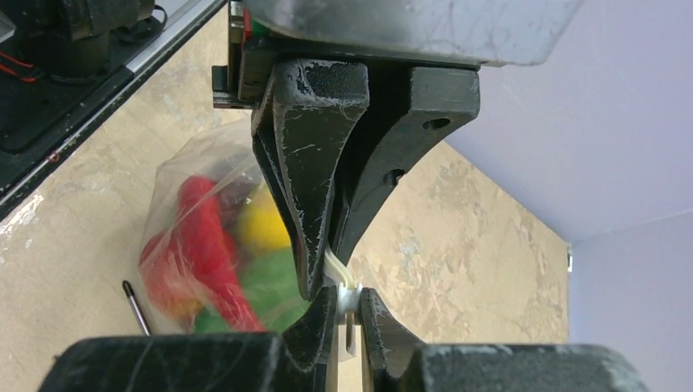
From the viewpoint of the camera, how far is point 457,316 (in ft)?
1.68

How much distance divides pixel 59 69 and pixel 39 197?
0.371ft

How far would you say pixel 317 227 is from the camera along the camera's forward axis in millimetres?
143

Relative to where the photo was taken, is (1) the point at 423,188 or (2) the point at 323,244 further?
(1) the point at 423,188

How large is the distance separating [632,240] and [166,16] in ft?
2.56

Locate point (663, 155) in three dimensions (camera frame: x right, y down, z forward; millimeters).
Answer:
(464, -59, 552)

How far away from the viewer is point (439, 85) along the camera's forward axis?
0.325 feet

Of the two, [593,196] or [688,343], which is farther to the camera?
[593,196]

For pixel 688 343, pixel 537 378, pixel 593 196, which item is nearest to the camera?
pixel 537 378

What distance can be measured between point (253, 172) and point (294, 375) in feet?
0.87

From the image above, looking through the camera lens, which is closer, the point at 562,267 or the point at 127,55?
the point at 127,55

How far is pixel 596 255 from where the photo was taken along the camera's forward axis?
2.283ft

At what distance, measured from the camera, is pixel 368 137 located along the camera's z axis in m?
0.12

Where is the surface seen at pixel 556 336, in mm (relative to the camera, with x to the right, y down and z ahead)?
(337, 226, 610)

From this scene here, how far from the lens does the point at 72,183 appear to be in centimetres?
33.3

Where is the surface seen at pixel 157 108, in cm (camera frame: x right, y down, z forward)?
(-19.1, -8.9, 39.9)

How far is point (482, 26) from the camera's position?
0.252 feet

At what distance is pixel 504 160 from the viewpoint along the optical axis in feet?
2.15

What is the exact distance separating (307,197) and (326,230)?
0.02 m

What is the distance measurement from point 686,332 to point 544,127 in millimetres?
343

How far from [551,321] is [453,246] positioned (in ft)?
0.75

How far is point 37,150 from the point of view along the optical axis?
0.33 meters

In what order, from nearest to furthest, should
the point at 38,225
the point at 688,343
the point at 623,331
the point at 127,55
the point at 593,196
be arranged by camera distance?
the point at 38,225, the point at 127,55, the point at 688,343, the point at 623,331, the point at 593,196
